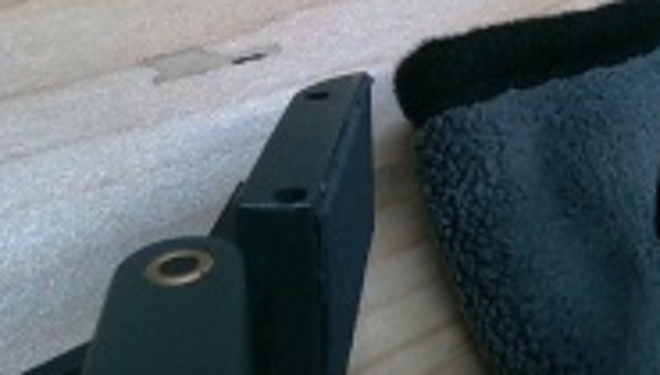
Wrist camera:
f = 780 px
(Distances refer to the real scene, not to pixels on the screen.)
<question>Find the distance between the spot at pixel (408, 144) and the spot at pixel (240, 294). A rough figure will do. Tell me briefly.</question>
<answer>Somewhere around 5 cm.</answer>
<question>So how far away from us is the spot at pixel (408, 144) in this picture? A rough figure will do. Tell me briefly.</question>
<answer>Maybe 10 cm.</answer>
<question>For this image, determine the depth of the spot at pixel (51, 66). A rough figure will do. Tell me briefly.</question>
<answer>About 11 cm.</answer>
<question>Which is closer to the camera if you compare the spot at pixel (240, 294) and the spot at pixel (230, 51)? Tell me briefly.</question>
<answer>The spot at pixel (240, 294), it seems.</answer>
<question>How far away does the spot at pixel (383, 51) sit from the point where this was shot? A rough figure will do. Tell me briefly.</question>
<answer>The camera is 13 cm from the spot at pixel (383, 51).</answer>
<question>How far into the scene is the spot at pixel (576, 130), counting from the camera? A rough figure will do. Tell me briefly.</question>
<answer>Roughly 11 cm.</answer>
